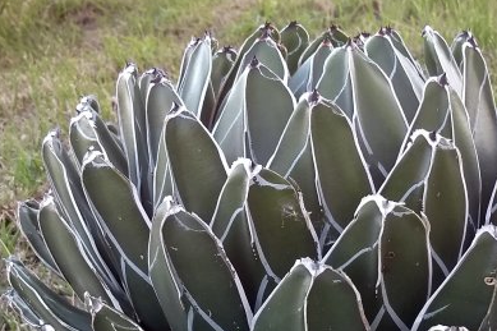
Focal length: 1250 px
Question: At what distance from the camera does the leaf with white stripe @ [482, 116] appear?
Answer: Roughly 1010mm.

